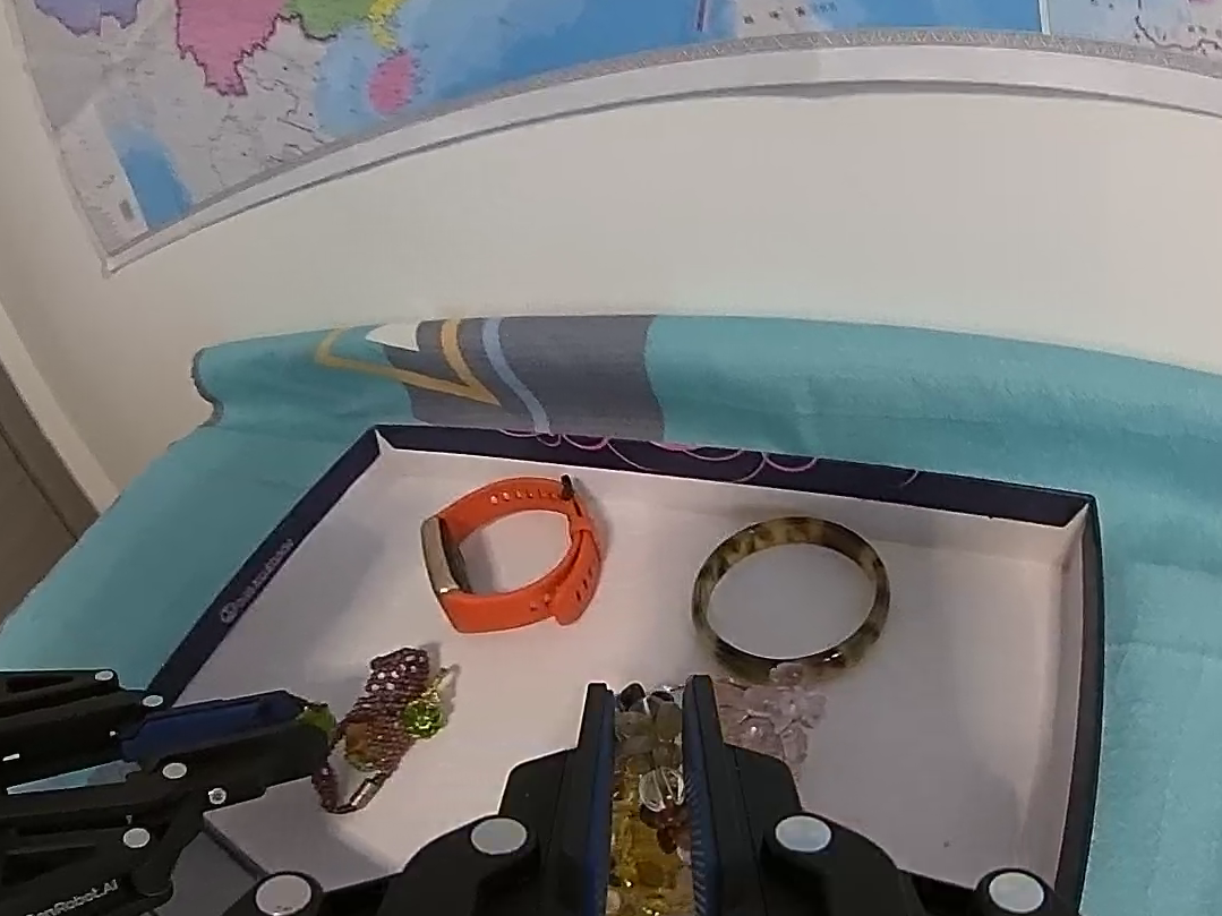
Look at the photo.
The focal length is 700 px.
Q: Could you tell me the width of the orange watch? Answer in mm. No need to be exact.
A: approx. 61 millimetres
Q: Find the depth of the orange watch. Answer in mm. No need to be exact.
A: approx. 223 millimetres
